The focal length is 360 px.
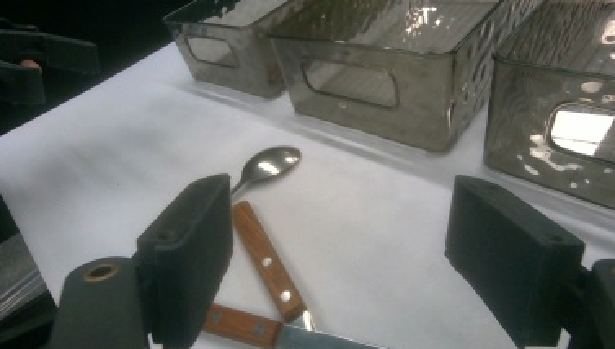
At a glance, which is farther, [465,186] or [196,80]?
[196,80]

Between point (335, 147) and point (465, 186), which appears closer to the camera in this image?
point (465, 186)

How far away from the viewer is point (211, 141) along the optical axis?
334mm

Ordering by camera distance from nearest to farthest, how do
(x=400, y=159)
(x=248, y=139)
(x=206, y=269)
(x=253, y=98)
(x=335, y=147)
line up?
(x=206, y=269)
(x=400, y=159)
(x=335, y=147)
(x=248, y=139)
(x=253, y=98)

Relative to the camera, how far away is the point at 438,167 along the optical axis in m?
0.242

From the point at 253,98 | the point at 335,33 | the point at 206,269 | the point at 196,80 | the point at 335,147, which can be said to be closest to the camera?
the point at 206,269

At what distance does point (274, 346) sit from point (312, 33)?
0.853ft

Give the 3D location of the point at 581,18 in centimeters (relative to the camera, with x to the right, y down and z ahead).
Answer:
(22.1, -12.6, 28.3)

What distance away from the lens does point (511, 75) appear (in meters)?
0.176

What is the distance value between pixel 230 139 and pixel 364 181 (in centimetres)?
14.1

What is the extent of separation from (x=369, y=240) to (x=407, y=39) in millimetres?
256

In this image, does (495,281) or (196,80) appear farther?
(196,80)

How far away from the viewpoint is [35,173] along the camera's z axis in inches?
14.61

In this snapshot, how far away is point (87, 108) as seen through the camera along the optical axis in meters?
0.461

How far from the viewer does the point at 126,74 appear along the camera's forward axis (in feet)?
1.684

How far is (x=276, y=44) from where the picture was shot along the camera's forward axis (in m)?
0.282

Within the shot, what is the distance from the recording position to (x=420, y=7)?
0.430 m

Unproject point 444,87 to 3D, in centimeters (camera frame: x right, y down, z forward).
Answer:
(8.2, -5.2, 21.0)

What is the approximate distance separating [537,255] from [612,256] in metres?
0.151

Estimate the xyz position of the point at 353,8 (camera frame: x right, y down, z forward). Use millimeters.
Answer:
(46, -166, 353)

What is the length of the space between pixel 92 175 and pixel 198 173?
0.122m

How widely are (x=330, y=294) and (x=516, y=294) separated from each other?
0.132m

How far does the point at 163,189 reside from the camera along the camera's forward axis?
0.979 feet
